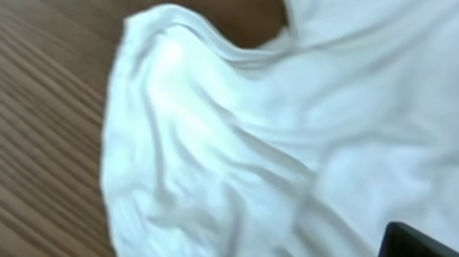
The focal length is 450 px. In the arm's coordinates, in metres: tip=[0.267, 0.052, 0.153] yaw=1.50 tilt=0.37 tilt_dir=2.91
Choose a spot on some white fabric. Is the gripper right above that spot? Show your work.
White fabric: at (411, 114)
Spot straight below the gripper: (148, 117)
Gap right in the picture ≈ 0.168 m
Gap up in the picture ≈ 0.001 m
Picture right, in the arm's axes = (cos(yaw), sin(yaw)) = (cos(1.50), sin(1.50)) = (0.071, 0.997)
Picture up, in the arm's axes = (-sin(yaw), cos(yaw)) = (-0.997, 0.071)
Move = gap right × picture right + gap up × picture up = 0.168 × (0.071, 0.997) + 0.001 × (-0.997, 0.071) = (0.011, 0.168) m
New position = tip + move = (0.267, 0.052) + (0.011, 0.168) = (0.278, 0.220) m
Distance to move = √(0.011² + 0.168²) = 0.168 m
Lined up (within 0.02 m)? 0.168 ≥ 0.02, so no
